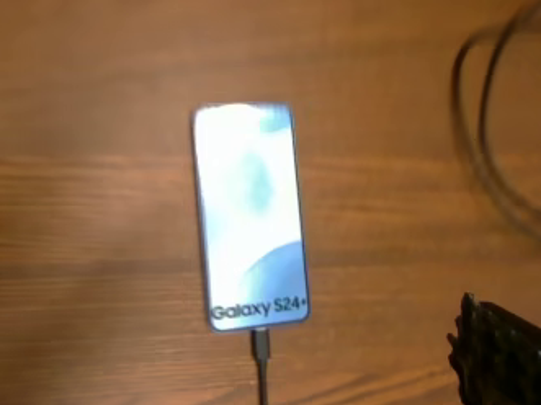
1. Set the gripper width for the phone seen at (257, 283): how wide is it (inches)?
2.9 inches
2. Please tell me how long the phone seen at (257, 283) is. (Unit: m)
0.160 meters
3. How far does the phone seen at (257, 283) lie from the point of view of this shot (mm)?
378 millimeters
